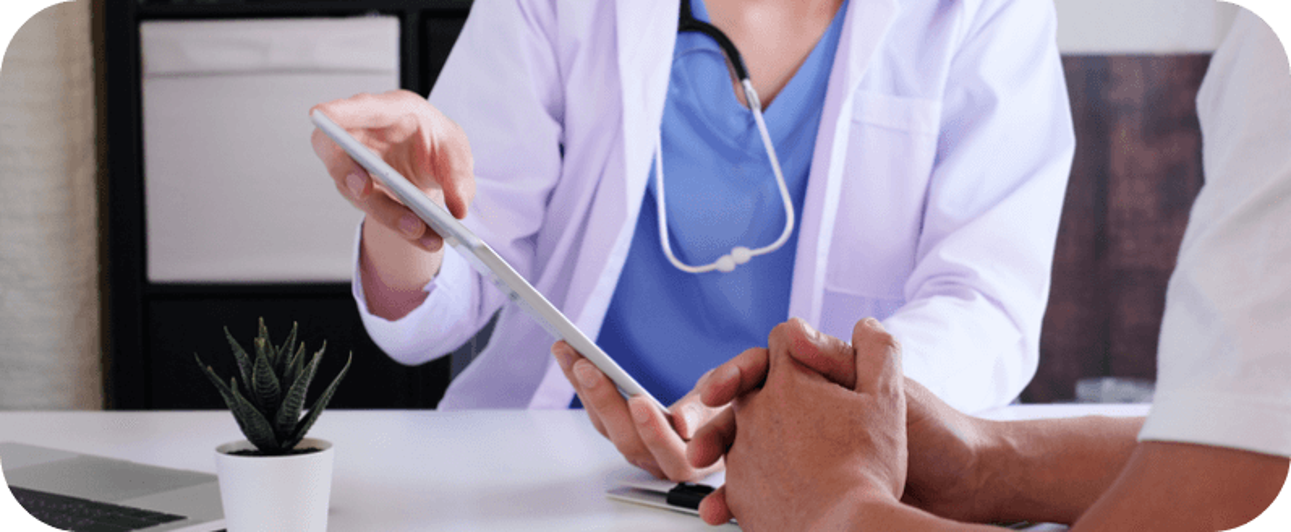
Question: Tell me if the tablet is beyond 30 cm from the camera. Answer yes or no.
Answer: Yes.

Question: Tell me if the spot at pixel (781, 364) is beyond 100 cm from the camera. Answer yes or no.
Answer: No.

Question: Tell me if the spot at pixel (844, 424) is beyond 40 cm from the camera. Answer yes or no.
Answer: Yes.

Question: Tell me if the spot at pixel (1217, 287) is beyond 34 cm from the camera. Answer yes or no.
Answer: Yes.

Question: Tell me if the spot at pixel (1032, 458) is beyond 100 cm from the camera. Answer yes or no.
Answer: No.

